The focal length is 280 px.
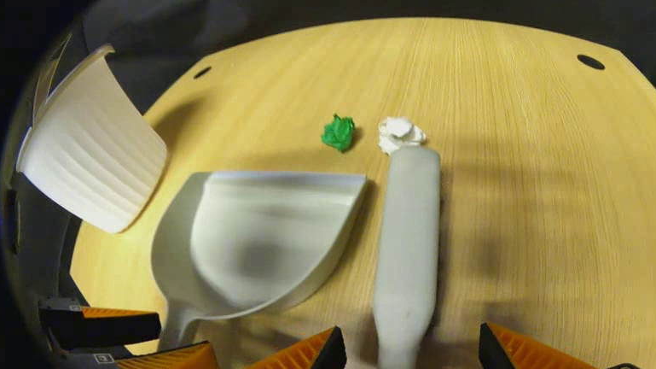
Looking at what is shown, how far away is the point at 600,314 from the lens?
98mm

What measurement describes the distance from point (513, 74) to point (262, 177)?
32.9cm

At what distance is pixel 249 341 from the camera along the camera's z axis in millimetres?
184

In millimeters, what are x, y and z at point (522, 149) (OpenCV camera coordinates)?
(174, -43, 202)

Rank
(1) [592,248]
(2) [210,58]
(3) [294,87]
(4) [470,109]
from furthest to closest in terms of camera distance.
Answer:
(2) [210,58] → (3) [294,87] → (4) [470,109] → (1) [592,248]

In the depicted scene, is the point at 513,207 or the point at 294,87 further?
the point at 294,87

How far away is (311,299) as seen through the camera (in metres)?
0.189

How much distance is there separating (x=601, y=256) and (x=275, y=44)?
665 mm

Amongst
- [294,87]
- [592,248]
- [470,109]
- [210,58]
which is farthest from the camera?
[210,58]

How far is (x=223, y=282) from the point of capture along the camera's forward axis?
0.730ft

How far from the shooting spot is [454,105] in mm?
258

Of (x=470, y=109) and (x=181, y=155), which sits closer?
(x=470, y=109)

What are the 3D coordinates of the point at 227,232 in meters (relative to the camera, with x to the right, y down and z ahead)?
(-0.101, 0.049, 0.251)

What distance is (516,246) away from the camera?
157mm

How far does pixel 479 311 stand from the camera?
14.2cm

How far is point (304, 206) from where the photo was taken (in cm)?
24.0

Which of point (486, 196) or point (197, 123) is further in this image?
point (197, 123)

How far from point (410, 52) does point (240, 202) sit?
0.321 m

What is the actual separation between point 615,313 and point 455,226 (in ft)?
0.525

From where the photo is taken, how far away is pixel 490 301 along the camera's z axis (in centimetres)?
14.3

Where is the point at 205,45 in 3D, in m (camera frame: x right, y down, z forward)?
(-0.373, -0.433, 0.610)

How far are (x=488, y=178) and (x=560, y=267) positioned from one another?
10.3cm

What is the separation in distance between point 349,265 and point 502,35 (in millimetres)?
474
